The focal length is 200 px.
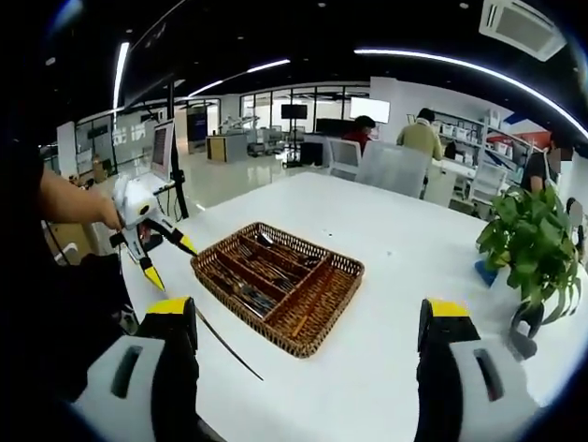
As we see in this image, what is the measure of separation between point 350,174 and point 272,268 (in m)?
1.957

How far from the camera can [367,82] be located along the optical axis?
15.288 feet

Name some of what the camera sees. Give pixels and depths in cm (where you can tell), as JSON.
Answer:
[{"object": "counter", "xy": [435, 248], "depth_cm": 54.1}, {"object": "tray", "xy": [318, 338], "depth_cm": 27.5}, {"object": "knife", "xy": [229, 347], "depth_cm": 29.7}, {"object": "potted plant", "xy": [528, 243]}]

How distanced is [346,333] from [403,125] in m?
5.675

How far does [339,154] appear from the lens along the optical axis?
7.185ft

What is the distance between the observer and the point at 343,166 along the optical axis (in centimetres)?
225.6

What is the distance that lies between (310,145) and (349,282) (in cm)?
472.8

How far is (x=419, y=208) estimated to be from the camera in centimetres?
82.3

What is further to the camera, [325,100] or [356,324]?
[325,100]

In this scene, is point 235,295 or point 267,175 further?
point 267,175

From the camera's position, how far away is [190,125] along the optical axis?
5730mm

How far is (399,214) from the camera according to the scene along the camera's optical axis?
760mm

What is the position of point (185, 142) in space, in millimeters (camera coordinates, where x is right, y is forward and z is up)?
(-3987, 5976, 2768)

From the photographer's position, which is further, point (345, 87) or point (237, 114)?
point (237, 114)

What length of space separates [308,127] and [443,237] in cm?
636.1

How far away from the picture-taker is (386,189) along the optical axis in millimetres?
1128

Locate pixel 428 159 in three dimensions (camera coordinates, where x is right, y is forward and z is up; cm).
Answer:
(79.1, 92.6, 35.8)

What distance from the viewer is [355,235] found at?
630 millimetres
